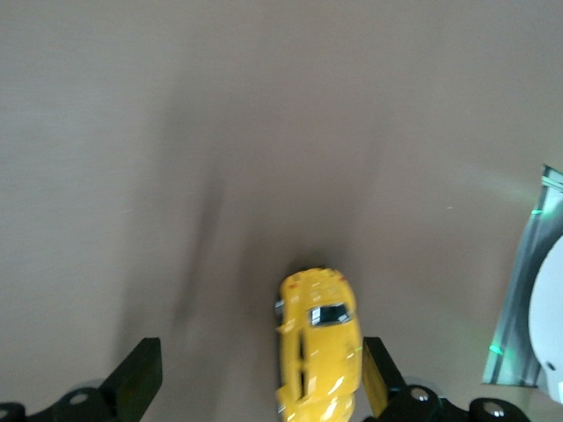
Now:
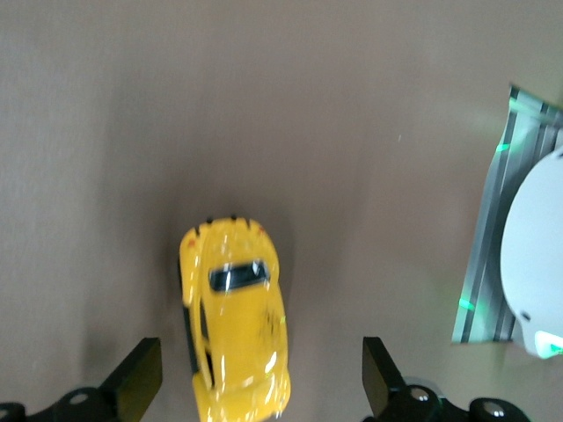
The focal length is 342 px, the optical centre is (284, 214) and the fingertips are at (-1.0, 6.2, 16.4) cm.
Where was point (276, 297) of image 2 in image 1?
[355, 332]
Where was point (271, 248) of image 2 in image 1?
[351, 293]
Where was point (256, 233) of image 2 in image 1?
[340, 281]
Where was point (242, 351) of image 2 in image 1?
[329, 372]
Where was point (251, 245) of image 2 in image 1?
[337, 290]
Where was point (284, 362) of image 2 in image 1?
[358, 383]
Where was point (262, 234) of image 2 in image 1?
[345, 282]
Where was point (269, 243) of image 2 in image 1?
[350, 290]
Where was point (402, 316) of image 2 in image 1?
[441, 356]
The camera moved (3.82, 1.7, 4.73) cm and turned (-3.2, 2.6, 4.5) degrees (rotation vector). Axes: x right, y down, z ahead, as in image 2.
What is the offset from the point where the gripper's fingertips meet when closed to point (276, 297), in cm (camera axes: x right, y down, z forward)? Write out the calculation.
In image 1: (355, 332)
Lens distortion: small
Corrected for the turn = (355, 332) rotated by (3.2, -2.6, -4.5) degrees = (346, 305)
Shift in x = 346 − 276 = 70 px
Pixels from centre = 346 − 284 = 62 px
Depth = (focal length × move right − pixels from centre × move ahead) ÷ shift = (342 × 3.82 − 62 × 4.73) ÷ 70 = (1306.44 − 293.26) ÷ 70 = 1013.18 ÷ 70 = 14.5 cm
Right of the camera = (x − centre x) × depth ÷ focal length = (276 − 284) × 14.5 ÷ 342 = -0.3 cm
Down from the camera = (y − centre y) × depth ÷ focal length = (297 − 214) × 14.5 ÷ 342 = 3.5 cm
Offset = (right, down, depth) − fingertips = (-0.3, 3.5, 14.5) − (-1.0, 6.2, 16.4) = (0.7, -2.7, -1.9) cm
Between the fingers? no
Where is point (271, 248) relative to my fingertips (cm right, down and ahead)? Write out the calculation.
In image 1: (351, 293)
Lens distortion: small
Corrected for the turn = (351, 293) rotated by (3.2, -2.6, -4.5) degrees = (340, 268)
Shift in x = 340 − 271 = 69 px
Pixels from centre = 340 − 284 = 56 px
Depth = (focal length × move right − pixels from centre × move ahead) ÷ shift = (342 × 3.82 − 56 × 4.73) ÷ 69 = (1306.44 − 264.88) ÷ 69 = 1041.56 ÷ 69 = 15.1 cm
Right of the camera = (x − centre x) × depth ÷ focal length = (271 − 284) × 15.1 ÷ 342 = -0.6 cm
Down from the camera = (y − centre y) × depth ÷ focal length = (248 − 214) × 15.1 ÷ 342 = 1.5 cm
Offset = (right, down, depth) − fingertips = (-0.6, 1.5, 15.1) − (-1.0, 6.2, 16.4) = (0.4, -4.7, -1.3) cm
Between the fingers? no
